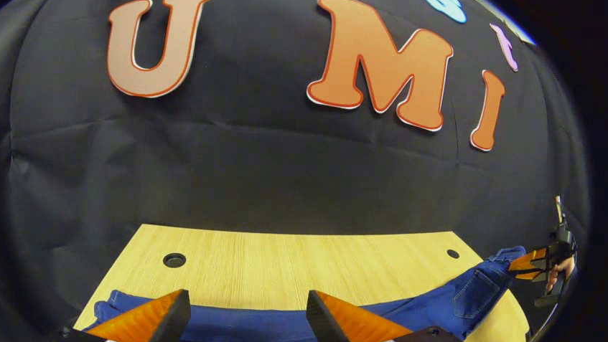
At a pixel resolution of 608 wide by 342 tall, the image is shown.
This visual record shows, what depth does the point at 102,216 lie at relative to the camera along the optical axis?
0.363 m

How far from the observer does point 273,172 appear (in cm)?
41.7

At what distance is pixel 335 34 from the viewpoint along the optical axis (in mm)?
302

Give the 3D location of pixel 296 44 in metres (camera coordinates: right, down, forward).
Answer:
(0.003, -0.235, 0.325)

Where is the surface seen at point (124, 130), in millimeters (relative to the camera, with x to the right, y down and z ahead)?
(-321, -100, 324)

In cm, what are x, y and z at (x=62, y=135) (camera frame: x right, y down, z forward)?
(-48.5, -11.4, 27.2)

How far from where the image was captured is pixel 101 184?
0.343 metres

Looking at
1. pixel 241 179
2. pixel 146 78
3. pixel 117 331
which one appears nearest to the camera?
pixel 117 331

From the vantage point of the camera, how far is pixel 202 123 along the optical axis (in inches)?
13.85

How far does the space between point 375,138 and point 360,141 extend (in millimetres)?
31

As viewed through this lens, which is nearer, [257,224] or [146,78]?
[146,78]

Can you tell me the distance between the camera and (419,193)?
0.528 meters

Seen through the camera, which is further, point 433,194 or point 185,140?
point 433,194

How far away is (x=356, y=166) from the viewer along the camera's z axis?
0.447 metres

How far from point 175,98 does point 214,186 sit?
0.201 meters

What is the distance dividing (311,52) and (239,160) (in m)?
0.249

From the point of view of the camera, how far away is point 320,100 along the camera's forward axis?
362mm

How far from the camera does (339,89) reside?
1.181 ft

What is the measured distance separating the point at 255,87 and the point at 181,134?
15.8cm

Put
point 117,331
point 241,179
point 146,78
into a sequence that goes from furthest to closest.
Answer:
1. point 241,179
2. point 146,78
3. point 117,331

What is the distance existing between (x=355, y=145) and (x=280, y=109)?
158 mm

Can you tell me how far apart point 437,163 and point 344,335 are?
52.3 cm
